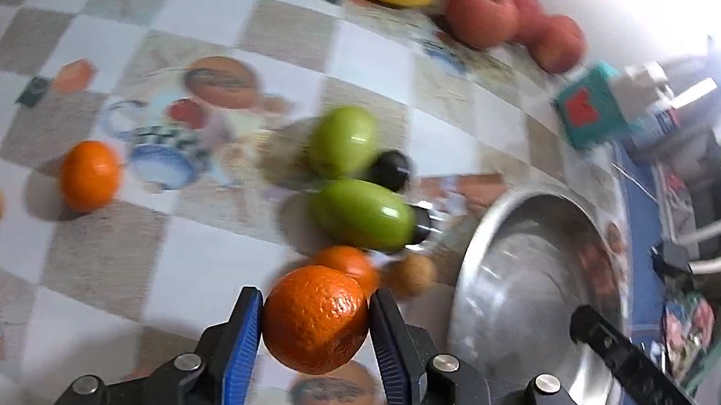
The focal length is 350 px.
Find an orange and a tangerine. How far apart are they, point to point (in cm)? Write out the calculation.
Orange: pixel (317, 310), depth ≈ 10.7 cm
Tangerine: pixel (348, 259), depth ≈ 17.3 cm
Gap across the image ≈ 1.8 cm
Depth gap = 17.3 − 10.7 = 6.6 cm
Total distance = √(gap across the image² + depth gap²) = √(1.8² + 6.6²) = 6.8 cm
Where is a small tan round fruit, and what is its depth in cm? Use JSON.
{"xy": [411, 275], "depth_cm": 19.1}
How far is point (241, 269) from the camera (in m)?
0.186
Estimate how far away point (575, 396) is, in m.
0.220
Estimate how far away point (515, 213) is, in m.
0.228
